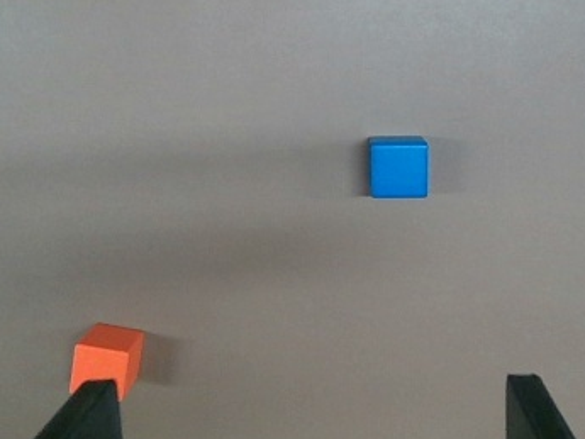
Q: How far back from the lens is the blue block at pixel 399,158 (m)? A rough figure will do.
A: 0.57 m.
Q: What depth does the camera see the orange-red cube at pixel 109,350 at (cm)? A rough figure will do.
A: 60 cm.
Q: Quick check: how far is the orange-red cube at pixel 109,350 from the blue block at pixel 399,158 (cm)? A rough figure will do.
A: 32 cm.
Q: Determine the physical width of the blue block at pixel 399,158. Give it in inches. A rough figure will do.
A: 2 in.
